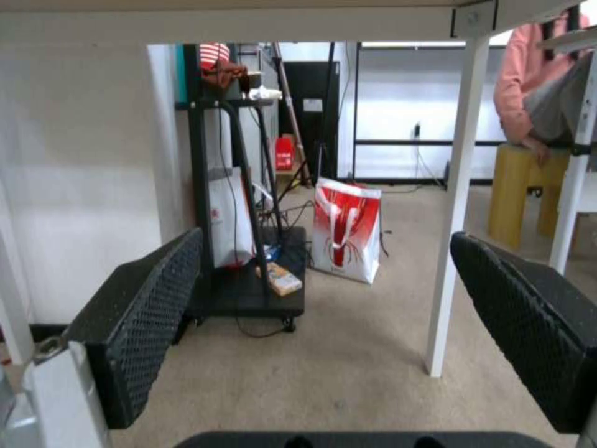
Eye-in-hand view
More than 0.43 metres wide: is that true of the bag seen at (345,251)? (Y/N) N
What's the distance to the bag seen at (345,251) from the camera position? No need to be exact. 1.3 metres
